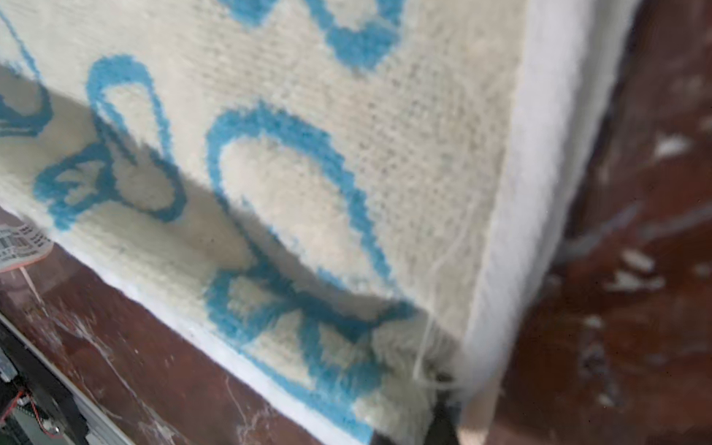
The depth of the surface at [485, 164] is 68 millimeters.
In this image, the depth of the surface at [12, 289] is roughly 361 millimeters.
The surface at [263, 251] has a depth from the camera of 113 millimeters.
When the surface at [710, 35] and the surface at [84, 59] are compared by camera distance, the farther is the surface at [84, 59].
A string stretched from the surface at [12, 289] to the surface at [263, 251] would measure 322 millimeters.
